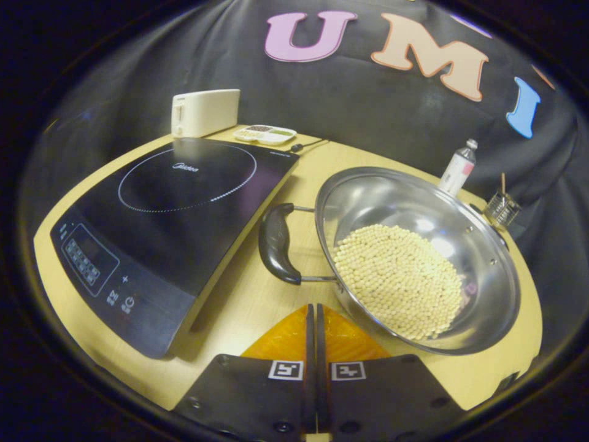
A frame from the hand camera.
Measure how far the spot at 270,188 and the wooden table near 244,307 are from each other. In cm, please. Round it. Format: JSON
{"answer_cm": 15}

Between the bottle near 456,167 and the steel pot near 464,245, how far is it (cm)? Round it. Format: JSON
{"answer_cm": 29}

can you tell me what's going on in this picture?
a gripper is facing a light wooden table with a black cooktop and a metal pan of pale round beans, with big colourful letters on a dark cloth behind.

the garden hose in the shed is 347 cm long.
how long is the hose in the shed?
347 cm

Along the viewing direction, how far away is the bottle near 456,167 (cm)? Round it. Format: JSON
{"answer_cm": 36}

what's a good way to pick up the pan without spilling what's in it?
hold it firmly by its handles and keep it level as you lift.

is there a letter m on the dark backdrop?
yes, there is

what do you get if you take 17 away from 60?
60 minus 17 is 43.

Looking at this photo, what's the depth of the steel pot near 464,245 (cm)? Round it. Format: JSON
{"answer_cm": 21}

